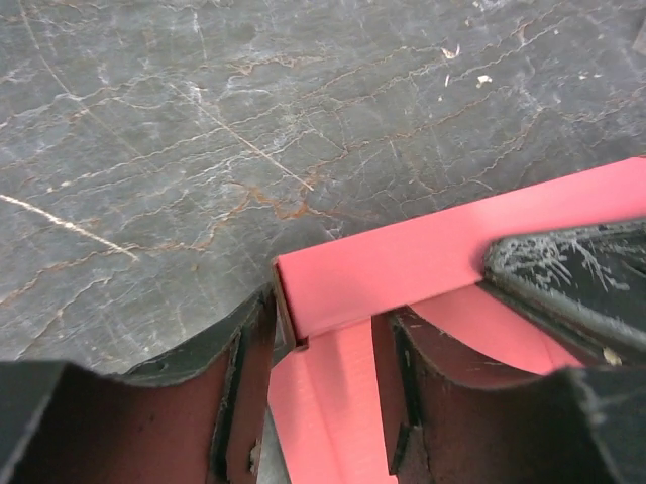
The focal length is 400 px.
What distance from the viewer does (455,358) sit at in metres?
0.082

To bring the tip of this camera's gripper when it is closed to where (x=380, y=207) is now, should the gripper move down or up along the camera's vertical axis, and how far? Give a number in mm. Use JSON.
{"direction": "up", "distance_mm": 38}

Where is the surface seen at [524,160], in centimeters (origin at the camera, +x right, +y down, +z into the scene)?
(10.9, -4.6, 21.9)

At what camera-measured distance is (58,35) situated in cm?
19.9

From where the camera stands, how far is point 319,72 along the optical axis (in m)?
0.214

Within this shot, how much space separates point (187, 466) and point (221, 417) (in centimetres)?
1.2

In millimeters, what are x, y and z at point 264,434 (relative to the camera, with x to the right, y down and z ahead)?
(-28, 84, 173)

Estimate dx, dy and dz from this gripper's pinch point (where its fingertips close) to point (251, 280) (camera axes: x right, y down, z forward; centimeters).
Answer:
(-3.4, -0.2, 3.7)

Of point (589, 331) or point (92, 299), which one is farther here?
point (92, 299)

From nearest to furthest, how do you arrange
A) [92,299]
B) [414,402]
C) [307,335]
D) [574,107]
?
1. [414,402]
2. [307,335]
3. [92,299]
4. [574,107]

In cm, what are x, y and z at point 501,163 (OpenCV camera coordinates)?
(9.5, -4.4, 21.7)

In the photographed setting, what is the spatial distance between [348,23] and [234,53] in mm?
67

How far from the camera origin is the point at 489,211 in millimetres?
117

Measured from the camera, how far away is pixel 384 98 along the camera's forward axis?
21.6 centimetres

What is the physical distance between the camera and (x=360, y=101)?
214mm

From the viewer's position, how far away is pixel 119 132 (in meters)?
0.193

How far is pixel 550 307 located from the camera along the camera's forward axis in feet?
0.333

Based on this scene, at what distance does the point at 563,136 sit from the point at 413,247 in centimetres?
17.1

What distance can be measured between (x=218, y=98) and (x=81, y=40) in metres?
0.076

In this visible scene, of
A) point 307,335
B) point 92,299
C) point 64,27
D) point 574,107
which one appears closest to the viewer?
point 307,335

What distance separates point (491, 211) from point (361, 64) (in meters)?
0.139

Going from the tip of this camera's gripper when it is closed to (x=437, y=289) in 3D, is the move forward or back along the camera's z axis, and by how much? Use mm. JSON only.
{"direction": "back", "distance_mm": 40}

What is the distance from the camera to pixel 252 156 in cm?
19.9

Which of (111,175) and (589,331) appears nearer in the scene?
(589,331)

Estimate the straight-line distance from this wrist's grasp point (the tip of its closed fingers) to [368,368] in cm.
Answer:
5.5

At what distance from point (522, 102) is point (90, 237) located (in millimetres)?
240

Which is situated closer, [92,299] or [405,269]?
[405,269]
